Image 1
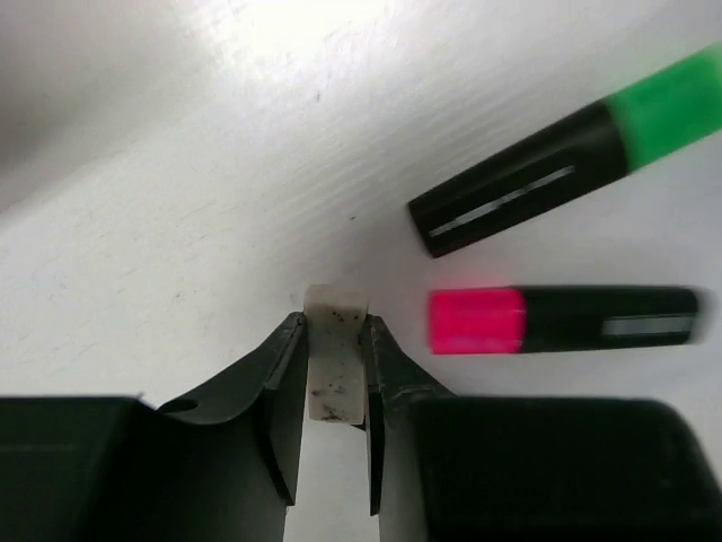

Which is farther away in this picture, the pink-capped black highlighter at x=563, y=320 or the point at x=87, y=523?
pink-capped black highlighter at x=563, y=320
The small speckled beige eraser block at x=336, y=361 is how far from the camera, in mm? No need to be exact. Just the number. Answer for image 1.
154
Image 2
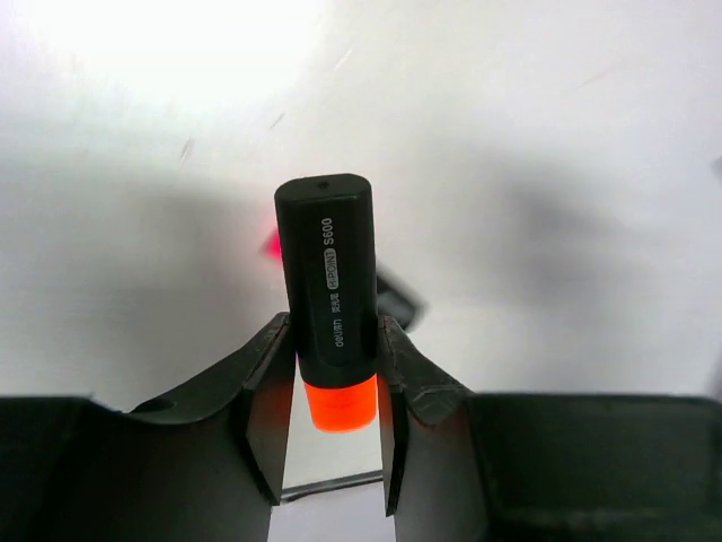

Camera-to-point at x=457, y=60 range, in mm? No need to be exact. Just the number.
226
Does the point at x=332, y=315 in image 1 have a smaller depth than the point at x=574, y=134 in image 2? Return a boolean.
True
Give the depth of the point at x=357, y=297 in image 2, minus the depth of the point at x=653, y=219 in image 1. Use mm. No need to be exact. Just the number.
-38
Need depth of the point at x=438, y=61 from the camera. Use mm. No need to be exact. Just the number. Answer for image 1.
146
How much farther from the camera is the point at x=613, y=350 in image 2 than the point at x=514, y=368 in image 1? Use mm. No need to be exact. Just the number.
210
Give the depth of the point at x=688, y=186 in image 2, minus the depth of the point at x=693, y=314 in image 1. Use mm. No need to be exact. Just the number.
192
